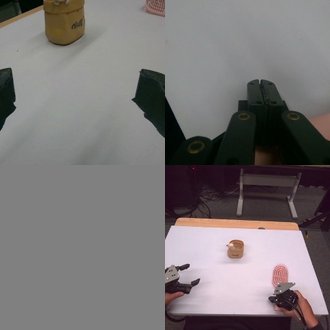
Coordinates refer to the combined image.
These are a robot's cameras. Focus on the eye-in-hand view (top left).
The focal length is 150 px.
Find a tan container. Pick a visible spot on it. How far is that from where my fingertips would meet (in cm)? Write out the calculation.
Where the fingertips would meet: pixel (78, 85), depth ≈ 11.2 cm
Tan container: pixel (64, 21), depth ≈ 26.4 cm
Forward = object depth - fingertip depth = 26.4 - 11.2 = 15.2 cm
Right of the fingertips ≈ -1.2 cm
Down from the fingertips ≈ -11.0 cm
Distance = sqrt(forward^2 + right^2 + down^2) = sqrt(15.2^2 + (-1.2)^2 + (-11.0)^2) = 18.8 cm
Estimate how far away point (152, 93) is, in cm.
8.3
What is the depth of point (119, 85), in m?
0.202
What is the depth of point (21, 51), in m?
0.300
